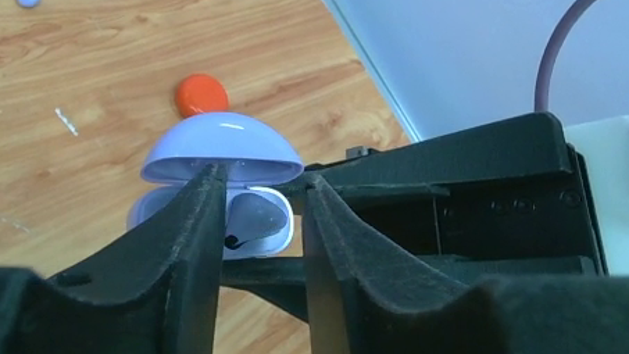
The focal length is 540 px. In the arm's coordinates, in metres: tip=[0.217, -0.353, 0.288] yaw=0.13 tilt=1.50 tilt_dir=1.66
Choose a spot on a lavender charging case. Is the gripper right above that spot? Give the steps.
Lavender charging case: pixel (260, 157)
Where the gripper would land: (28, 352)
Gap right in the picture ≈ -0.003 m
Gap up in the picture ≈ 0.005 m
Picture right, in the arm's axes = (cos(yaw), sin(yaw)) = (cos(0.13), sin(0.13)) = (0.992, 0.130)
Picture up, in the arm's axes = (-sin(yaw), cos(yaw)) = (-0.130, 0.992)
Move = gap right × picture right + gap up × picture up = -0.003 × (0.992, 0.130) + 0.005 × (-0.130, 0.992) = (-0.004, 0.005) m
New position = tip + move = (0.217, -0.353) + (-0.004, 0.005) = (0.213, -0.348) m
Length of the move = √((-0.004)² + 0.005²) = 0.006 m
Lined up (within 0.02 m)? 0.006 < 0.02, so yes
